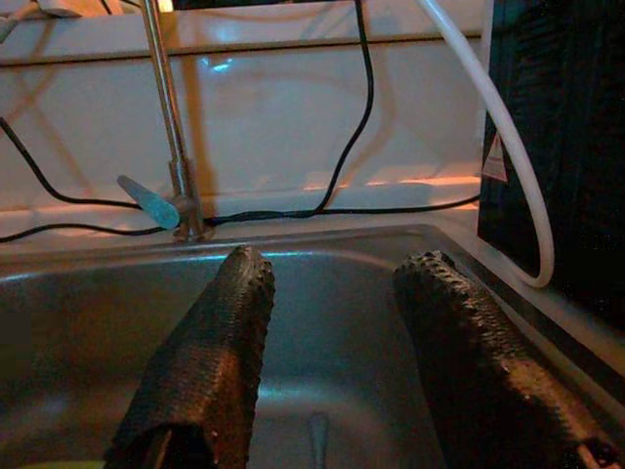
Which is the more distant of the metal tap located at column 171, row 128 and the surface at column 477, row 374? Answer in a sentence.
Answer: Of the metal tap located at column 171, row 128 and the surface at column 477, row 374, the more remote from the camera is the metal tap located at column 171, row 128.
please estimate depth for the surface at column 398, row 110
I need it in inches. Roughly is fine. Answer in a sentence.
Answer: The surface at column 398, row 110 is at a depth of 18 in.
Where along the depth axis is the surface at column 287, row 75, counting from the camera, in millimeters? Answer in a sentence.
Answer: In this image, the depth of the surface at column 287, row 75 is roughly 434 mm.
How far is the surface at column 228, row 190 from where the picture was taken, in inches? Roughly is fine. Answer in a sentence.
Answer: The distance from the camera to the surface at column 228, row 190 is 19 in.
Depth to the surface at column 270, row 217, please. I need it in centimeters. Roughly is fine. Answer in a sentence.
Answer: The surface at column 270, row 217 appears at a camera distance of 47 cm.
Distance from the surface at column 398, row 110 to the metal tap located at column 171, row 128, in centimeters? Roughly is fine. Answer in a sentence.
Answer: The estimated distance from the surface at column 398, row 110 to the metal tap located at column 171, row 128 is 25 cm.
